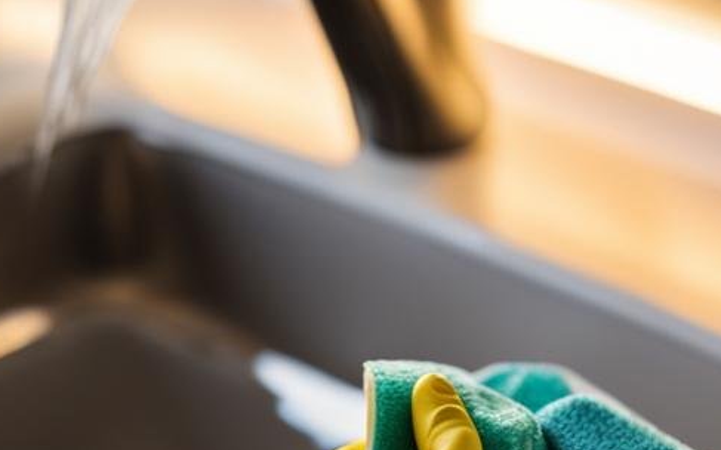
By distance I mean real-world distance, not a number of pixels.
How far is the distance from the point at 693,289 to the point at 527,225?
96 mm

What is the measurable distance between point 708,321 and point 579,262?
0.08 meters

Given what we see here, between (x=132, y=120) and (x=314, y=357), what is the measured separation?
0.56ft

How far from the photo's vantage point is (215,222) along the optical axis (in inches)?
40.2

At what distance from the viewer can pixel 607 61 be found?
1001 millimetres

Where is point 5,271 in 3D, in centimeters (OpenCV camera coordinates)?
(-20, 3, 102)

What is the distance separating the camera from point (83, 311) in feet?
3.38

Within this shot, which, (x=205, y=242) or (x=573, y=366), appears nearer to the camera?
(x=573, y=366)

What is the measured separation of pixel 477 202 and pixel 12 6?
1.29 ft

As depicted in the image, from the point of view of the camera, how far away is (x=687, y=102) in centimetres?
97

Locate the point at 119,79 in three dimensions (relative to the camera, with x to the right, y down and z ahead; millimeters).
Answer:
(-139, -84, 1068)

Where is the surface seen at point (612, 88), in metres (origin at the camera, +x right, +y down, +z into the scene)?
(0.14, -0.07, 1.00)

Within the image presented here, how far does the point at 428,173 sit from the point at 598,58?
0.39 ft

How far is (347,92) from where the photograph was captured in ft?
3.16

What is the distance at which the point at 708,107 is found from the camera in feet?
3.16

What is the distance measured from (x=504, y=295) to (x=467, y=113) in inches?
5.2

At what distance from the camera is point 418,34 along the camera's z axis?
0.93m

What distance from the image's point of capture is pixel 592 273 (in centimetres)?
88

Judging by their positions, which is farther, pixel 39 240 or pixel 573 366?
pixel 39 240

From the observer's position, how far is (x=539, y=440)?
65 cm
